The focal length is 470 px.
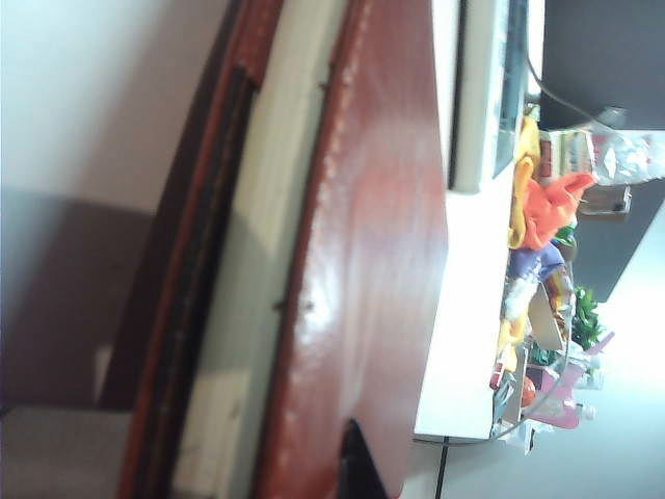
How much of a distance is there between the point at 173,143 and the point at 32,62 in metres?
0.030

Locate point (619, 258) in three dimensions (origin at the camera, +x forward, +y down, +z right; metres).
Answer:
(1.677, 0.026, 0.984)

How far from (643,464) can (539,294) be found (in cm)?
262.7

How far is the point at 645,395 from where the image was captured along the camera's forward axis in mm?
2888

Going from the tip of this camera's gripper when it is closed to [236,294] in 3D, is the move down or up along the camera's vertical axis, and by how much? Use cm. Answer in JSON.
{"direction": "up", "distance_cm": 3.2}

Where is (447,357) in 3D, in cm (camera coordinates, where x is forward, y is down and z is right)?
(44.0, 9.9, 9.9)

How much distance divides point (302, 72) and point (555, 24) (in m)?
0.890

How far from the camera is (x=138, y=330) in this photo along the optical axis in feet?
0.311

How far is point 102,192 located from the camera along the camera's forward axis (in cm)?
8.4

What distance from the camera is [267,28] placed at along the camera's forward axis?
7.9 centimetres

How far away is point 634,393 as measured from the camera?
2.903 m

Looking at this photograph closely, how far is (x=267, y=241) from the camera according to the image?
0.222 ft

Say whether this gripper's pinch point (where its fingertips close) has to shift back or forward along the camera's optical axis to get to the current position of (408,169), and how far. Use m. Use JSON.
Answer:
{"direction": "forward", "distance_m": 0.045}

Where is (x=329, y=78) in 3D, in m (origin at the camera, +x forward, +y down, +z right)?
(0.077, -0.028, -0.002)

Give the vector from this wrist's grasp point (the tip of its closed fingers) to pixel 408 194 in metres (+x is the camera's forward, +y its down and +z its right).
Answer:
(0.049, -0.055, 0.030)

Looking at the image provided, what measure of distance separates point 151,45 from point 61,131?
0.026 metres

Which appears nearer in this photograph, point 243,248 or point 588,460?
point 243,248

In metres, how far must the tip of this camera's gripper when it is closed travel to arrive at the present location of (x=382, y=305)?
0.043

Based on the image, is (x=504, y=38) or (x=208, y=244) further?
(x=504, y=38)

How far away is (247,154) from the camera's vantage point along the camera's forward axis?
0.238ft

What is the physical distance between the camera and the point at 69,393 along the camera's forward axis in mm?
83

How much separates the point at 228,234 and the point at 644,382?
347.7 centimetres

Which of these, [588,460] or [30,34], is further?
[588,460]

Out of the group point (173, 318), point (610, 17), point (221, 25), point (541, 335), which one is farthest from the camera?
point (541, 335)

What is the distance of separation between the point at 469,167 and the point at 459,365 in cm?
25.9

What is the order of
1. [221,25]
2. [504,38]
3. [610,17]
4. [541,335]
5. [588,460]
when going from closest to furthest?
1. [221,25]
2. [504,38]
3. [610,17]
4. [541,335]
5. [588,460]

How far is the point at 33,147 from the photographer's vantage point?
0.072 metres
